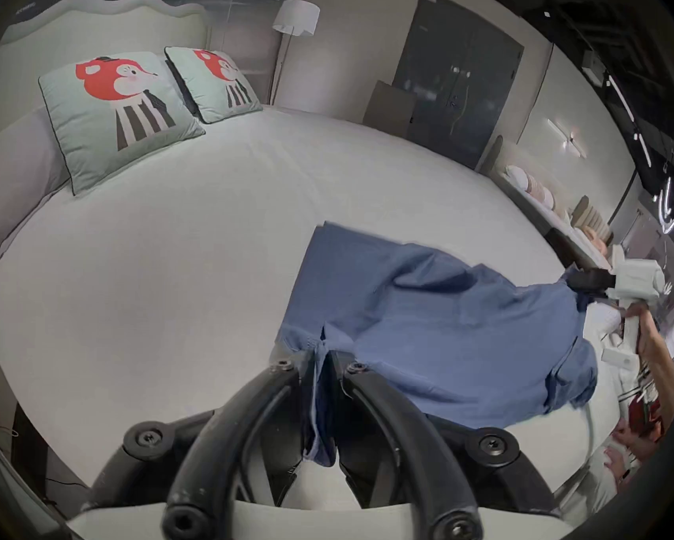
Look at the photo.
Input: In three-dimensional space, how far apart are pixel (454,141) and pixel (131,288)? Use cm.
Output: 323.9
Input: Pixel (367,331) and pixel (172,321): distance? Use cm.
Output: 18.7
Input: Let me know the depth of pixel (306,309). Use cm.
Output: 21.8
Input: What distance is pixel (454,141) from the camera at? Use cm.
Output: 233.0
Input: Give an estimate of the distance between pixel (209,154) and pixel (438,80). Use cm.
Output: 281.3
